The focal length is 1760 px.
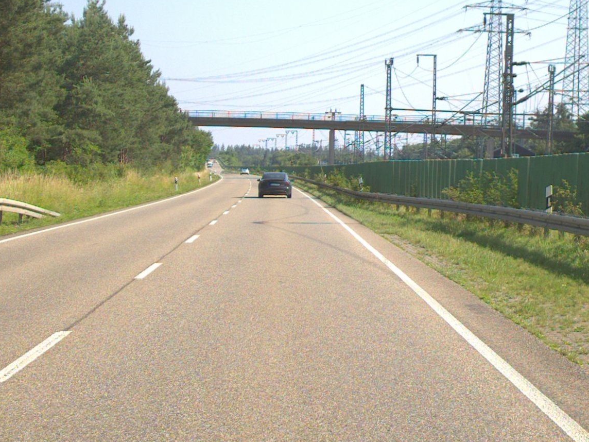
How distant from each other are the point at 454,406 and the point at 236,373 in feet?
7.53

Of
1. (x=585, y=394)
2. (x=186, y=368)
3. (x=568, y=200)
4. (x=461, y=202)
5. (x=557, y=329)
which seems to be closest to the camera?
(x=585, y=394)

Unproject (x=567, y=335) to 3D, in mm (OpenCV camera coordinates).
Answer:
(2596, 1083, 16791)

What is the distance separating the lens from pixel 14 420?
10.6 meters

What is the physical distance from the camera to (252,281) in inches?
939

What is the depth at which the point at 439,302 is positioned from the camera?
20.1 meters

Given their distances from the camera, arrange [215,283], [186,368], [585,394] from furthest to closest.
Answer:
1. [215,283]
2. [186,368]
3. [585,394]

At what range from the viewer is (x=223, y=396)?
11868 millimetres

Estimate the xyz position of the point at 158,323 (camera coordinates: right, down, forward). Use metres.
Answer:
(-1.33, 1.00, 17.31)

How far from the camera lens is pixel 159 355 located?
47.2ft

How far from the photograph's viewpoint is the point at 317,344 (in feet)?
50.6

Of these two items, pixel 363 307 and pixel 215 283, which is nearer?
pixel 363 307

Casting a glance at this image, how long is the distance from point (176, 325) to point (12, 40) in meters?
55.2

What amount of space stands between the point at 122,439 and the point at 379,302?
10414 millimetres

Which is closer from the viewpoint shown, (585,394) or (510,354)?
(585,394)

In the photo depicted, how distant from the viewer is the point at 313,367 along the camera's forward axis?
13.6 m

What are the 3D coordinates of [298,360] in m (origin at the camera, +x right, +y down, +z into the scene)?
(0.04, 1.11, 14.04)

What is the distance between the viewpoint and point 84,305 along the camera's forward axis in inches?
764

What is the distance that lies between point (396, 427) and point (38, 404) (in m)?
2.46

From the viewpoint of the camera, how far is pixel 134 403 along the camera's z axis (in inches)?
455

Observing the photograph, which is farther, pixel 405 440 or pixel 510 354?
pixel 510 354

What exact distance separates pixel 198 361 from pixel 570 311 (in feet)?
22.2

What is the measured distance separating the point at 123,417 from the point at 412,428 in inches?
71.8
